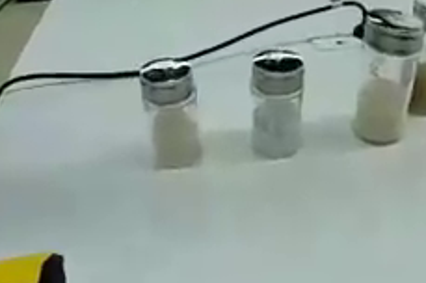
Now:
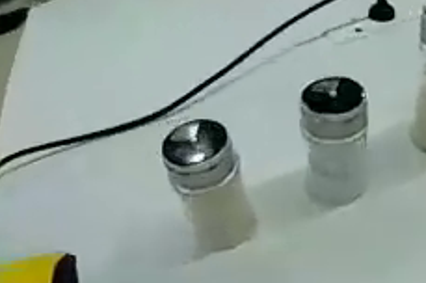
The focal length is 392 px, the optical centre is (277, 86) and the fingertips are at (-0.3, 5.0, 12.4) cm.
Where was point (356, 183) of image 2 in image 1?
[290, 141]
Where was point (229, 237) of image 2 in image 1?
[179, 159]
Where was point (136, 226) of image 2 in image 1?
[111, 145]
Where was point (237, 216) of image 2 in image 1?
[188, 143]
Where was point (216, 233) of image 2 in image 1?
[170, 154]
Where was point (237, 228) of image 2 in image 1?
[187, 153]
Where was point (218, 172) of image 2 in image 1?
[177, 93]
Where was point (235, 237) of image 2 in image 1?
[184, 160]
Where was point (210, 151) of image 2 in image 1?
[175, 76]
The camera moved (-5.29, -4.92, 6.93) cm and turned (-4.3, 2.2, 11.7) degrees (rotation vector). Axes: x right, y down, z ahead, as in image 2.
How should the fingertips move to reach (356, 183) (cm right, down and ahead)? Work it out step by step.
In image 1: (290, 141)
Lens distortion: small
Without the rotation = (290, 141) rotated by (4.3, -2.2, -11.7) degrees = (283, 109)
Parallax in y = 109 − 183 = -74 px
Pixels from centre = 109 − 86 = 23 px
Depth = (focal length × move down − pixels from centre × move ahead) ÷ parallax = (392 × (-4.92) − 23 × 6.93) ÷ (-74) = (-1928.64 − 159.39) ÷ (-74) = -2088.03 ÷ (-74) = 28.2 cm
Right of the camera ≈ 5.9 cm
Down from the camera ≈ 7.2 cm
From the fingertips = (right, down, depth) − fingertips = (5.9, 7.2, 28.2) − (-0.3, 5.0, 12.4) = (6.2, 2.2, 15.8) cm
Between the fingers? no
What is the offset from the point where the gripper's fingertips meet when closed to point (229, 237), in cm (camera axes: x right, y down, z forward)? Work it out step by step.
In image 1: (179, 159)
Lens distortion: significant, but it mostly cancels in the depth
Without the rotation = (179, 159) rotated by (4.3, -2.2, -11.7) degrees = (178, 149)
Parallax in y = 149 − 237 = -88 px
Pixels from centre = 149 − 86 = 63 px
Depth = (focal length × move down − pixels from centre × move ahead) ÷ parallax = (392 × (-4.92) − 63 × 6.93) ÷ (-88) = (-1928.64 − 436.59) ÷ (-88) = -2365.23 ÷ (-88) = 26.9 cm
Right of the camera ≈ -3.4 cm
Down from the camera ≈ 11.0 cm
From the fingertips = (right, down, depth) − fingertips = (-3.4, 11.0, 26.9) − (-0.3, 5.0, 12.4) = (-3.1, 6.0, 14.5) cm
Between the fingers? no
